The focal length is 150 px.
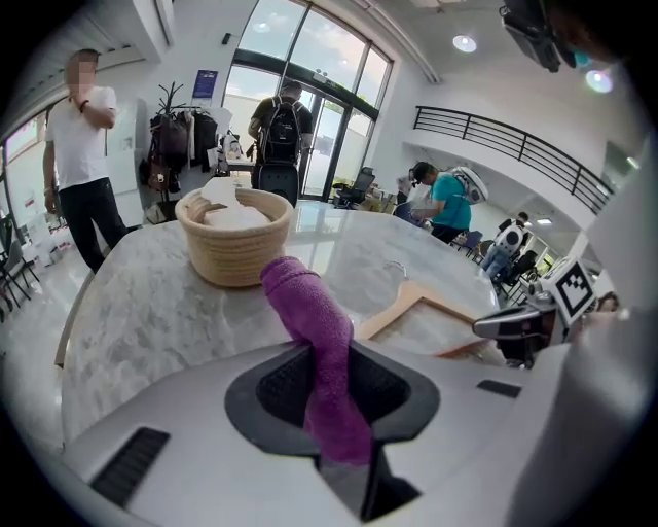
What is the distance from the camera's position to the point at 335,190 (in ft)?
12.001

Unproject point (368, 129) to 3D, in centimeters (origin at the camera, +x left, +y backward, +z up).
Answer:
(-111.1, -338.5, 366.3)

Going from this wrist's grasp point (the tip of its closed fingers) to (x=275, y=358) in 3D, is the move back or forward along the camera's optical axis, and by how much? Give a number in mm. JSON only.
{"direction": "back", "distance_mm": 42}

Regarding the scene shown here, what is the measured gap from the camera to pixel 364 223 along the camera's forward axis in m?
0.564

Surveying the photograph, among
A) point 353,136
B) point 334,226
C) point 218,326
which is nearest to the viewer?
point 218,326

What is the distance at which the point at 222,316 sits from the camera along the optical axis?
0.491ft

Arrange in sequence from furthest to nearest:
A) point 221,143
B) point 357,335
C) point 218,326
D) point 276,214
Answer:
point 221,143
point 276,214
point 357,335
point 218,326

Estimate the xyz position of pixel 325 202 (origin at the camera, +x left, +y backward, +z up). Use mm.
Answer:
(64, -3975, 1631)

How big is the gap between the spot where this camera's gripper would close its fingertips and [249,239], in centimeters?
11.8

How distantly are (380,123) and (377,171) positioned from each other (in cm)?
134.5

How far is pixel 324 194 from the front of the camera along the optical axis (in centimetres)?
384.6

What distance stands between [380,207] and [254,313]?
4.284 metres

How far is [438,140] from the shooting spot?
3.064 metres

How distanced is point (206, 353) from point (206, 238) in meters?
0.112

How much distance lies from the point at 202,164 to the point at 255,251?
2795 mm

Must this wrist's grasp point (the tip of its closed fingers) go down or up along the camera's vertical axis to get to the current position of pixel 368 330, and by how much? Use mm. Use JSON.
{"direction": "down", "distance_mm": 31}

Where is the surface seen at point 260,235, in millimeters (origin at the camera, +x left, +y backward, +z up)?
(67, -147, 28)

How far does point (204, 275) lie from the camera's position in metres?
0.172

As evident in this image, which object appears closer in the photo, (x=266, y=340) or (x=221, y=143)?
(x=266, y=340)

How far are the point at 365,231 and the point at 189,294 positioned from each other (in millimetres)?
478

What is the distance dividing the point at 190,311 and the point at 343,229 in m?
0.415

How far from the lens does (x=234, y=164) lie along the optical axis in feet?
5.278

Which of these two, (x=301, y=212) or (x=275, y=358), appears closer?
(x=275, y=358)

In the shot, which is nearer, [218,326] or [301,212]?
[218,326]

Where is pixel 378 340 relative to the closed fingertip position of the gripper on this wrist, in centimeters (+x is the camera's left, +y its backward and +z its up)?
(-5.5, -6.5, -4.1)

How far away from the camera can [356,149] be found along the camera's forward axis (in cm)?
359.4

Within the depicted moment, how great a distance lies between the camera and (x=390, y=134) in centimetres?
341.7
